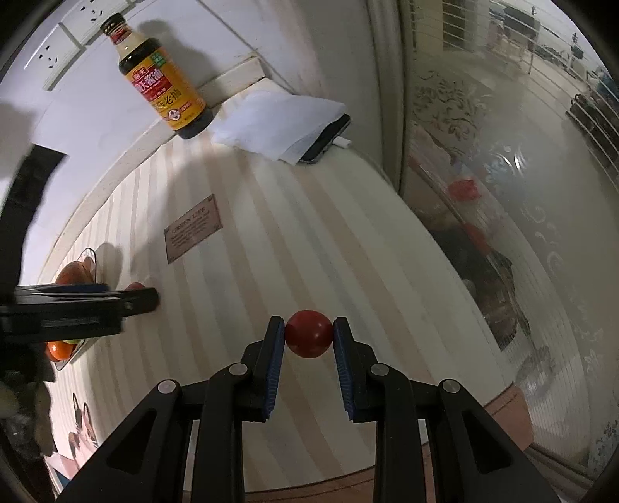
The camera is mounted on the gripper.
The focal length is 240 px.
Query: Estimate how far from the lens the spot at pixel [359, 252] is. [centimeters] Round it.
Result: About 17cm.
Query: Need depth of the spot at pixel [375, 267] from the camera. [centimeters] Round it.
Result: About 16cm.
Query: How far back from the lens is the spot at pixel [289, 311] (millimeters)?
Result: About 166mm.
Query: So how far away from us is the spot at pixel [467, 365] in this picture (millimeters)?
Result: About 121mm.
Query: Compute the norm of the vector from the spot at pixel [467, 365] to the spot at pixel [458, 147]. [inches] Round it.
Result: About 9in.
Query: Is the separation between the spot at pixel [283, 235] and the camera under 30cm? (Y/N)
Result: Y.
